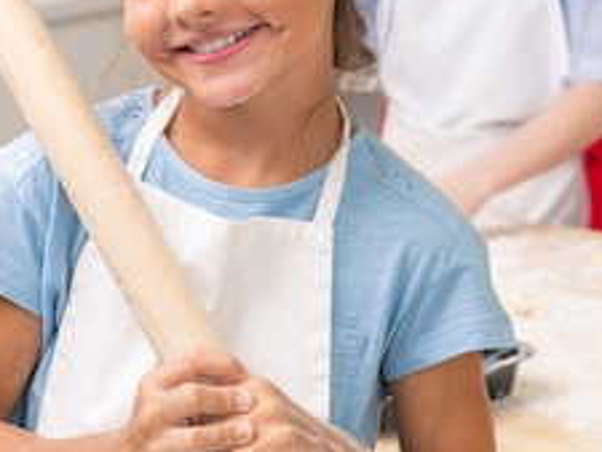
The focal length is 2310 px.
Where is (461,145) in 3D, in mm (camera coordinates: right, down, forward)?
(203, -101, 2922)

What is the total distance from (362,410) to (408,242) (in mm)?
115

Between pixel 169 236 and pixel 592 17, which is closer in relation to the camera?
pixel 169 236

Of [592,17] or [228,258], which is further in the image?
[592,17]

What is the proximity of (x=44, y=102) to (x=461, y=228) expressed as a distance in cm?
30

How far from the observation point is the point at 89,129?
1.44 meters

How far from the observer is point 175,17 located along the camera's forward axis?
4.70 ft

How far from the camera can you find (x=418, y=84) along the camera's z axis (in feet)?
9.81

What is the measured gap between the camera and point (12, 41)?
1465 mm

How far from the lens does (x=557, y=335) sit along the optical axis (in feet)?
7.27

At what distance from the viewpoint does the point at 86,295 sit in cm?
152

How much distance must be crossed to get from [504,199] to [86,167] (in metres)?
1.54

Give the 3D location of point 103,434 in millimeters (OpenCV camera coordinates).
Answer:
(-122, 128, 1442)

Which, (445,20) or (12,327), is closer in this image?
(12,327)

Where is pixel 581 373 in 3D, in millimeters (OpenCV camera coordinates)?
(254, 133, 2099)

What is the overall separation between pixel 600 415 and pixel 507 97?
994 mm

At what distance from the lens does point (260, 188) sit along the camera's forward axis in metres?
1.55

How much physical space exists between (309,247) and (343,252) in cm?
3

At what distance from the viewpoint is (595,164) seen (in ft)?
9.96

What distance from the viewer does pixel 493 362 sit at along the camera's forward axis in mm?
1976

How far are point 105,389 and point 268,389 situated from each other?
0.58 ft
